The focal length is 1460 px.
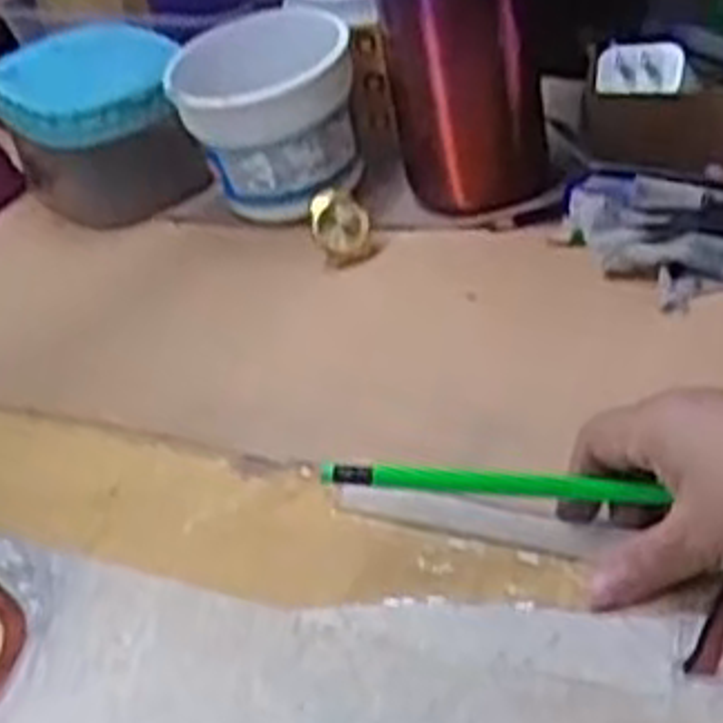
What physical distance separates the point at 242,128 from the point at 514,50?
5.30 inches

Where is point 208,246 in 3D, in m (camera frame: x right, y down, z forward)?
(-0.077, -0.058, 0.755)

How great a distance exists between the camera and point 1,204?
80.7 centimetres

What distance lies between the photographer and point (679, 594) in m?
0.479

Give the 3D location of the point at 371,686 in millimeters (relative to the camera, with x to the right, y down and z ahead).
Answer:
(3, 107, 476)

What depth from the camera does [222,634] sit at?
1.670ft

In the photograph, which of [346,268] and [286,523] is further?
[346,268]

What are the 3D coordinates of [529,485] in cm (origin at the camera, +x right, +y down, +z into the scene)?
(5.9, 4.3, 50.7)

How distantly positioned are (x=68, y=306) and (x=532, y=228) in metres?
0.237

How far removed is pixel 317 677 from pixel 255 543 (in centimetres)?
8.0

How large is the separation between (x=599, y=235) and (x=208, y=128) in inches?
7.85

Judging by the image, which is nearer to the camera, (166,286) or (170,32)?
(166,286)

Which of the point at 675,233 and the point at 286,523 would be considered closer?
the point at 286,523

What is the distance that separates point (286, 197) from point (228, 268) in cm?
4.6

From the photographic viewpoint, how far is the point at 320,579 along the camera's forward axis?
21.16 inches

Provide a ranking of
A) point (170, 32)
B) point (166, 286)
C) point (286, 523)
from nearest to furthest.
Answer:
point (286, 523) → point (166, 286) → point (170, 32)

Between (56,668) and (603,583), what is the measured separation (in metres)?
0.190

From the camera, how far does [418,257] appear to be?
70.5 centimetres

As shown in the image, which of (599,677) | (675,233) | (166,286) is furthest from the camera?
(166,286)

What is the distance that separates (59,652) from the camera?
51.2 centimetres

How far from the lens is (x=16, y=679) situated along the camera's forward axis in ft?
1.660

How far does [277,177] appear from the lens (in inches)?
28.70

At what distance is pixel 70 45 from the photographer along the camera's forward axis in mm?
816
